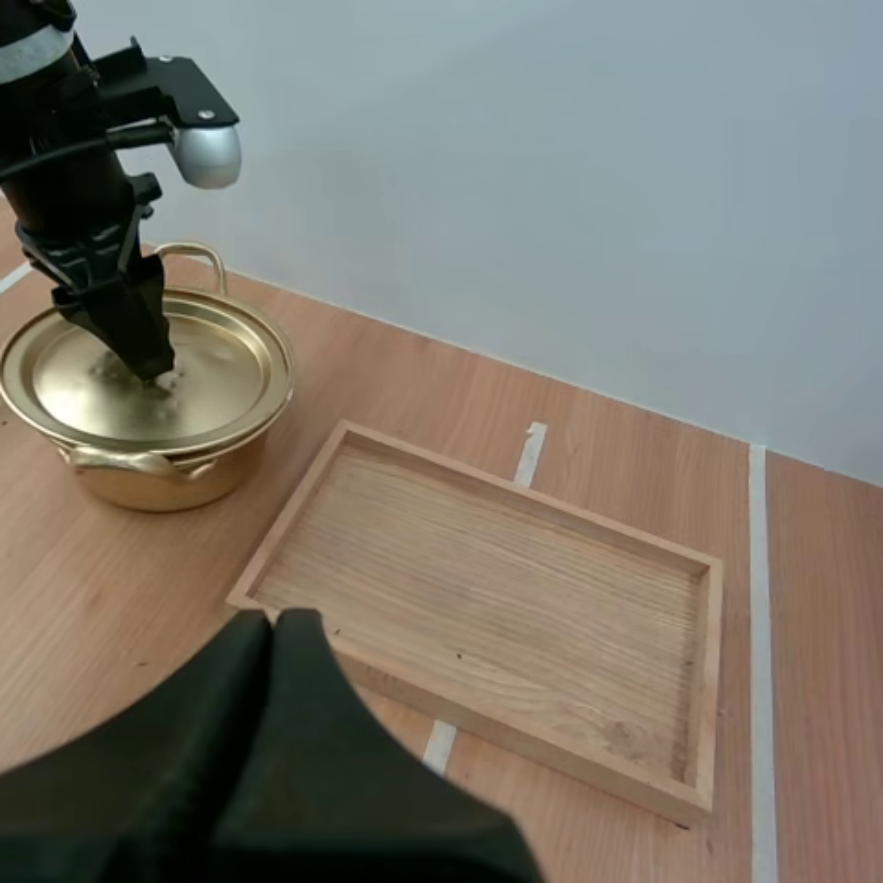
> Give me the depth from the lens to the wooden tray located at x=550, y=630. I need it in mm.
409 mm.
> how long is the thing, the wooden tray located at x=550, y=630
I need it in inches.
10.2 in.
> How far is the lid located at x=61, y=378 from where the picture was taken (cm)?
41.8 cm.
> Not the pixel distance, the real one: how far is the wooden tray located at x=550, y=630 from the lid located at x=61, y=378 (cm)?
32.1 cm.
